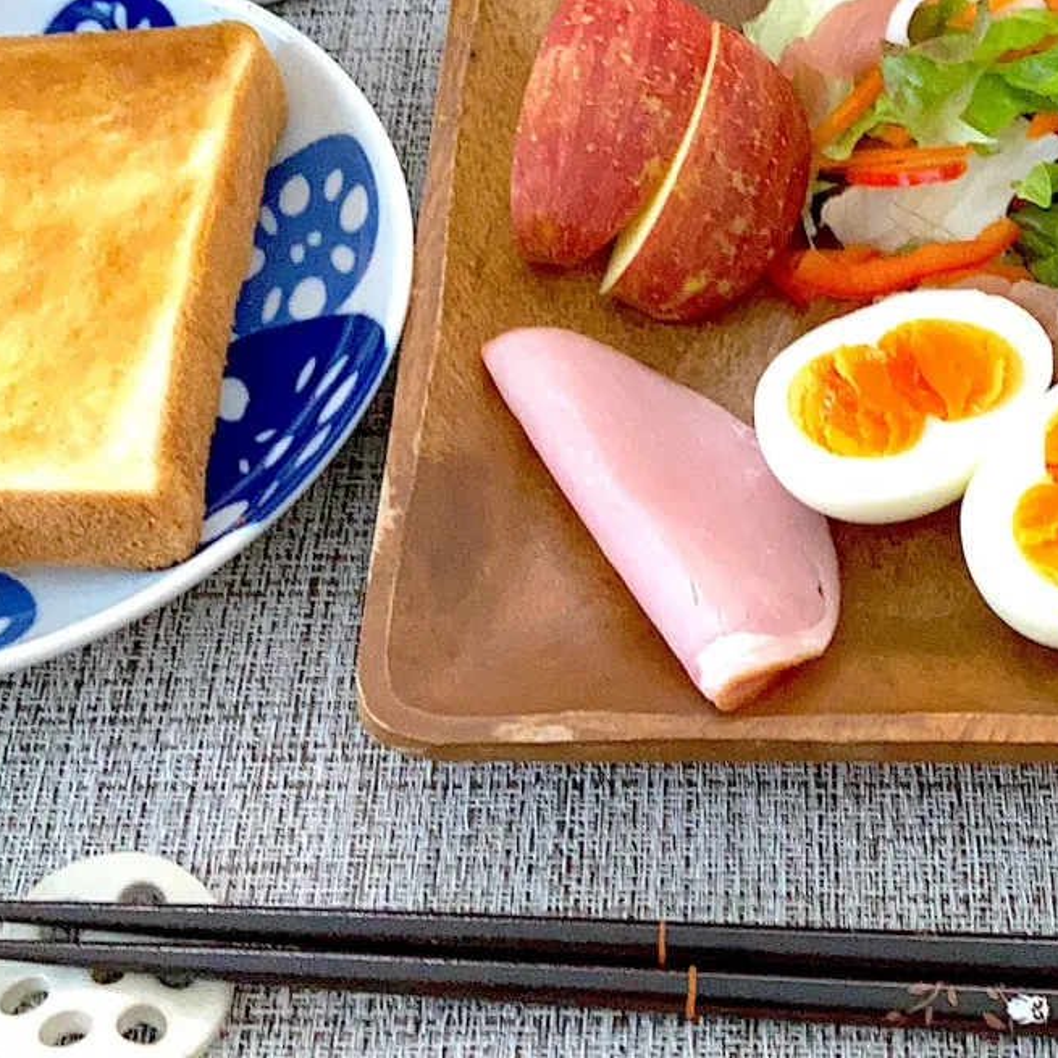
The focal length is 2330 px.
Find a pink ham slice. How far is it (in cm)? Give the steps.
Location: (675, 508)
Opposite edges: (524, 330), (808, 659)
Span in pixels = √((808 − 524)² + (659 − 330)²) = 435 px
True span ≈ 7.9 cm
Distance from the camera = focal length × true span / span in pixels = 2330 × 7.9 / 435 = 42.3 cm
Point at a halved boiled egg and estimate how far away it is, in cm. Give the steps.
Location: (898, 403)
Opposite edges: (769, 464), (1041, 328)
Span in pixels = √((1041 − 769)² + (464 − 328)²) = 304 px
True span ≈ 5.6 cm
Distance from the camera = focal length × true span / span in pixels = 2330 × 5.6 / 304 = 42.9 cm
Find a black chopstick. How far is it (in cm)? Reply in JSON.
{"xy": [688, 987], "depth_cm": 38.0}
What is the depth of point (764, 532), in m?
0.43
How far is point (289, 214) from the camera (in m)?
0.48
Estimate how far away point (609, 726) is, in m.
0.39
